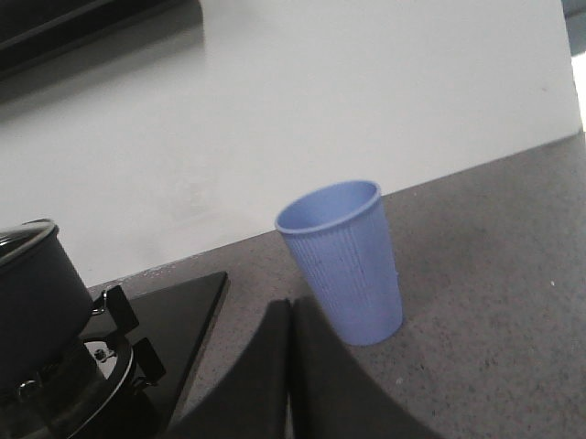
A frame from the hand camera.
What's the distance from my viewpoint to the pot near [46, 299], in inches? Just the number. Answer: 13.8
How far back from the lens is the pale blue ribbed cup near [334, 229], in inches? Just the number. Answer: 11.4
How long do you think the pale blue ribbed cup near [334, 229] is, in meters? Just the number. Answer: 0.122
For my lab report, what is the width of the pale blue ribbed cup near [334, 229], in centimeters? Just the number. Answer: 6.5
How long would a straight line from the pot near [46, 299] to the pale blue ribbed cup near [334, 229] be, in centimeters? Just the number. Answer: 23.1
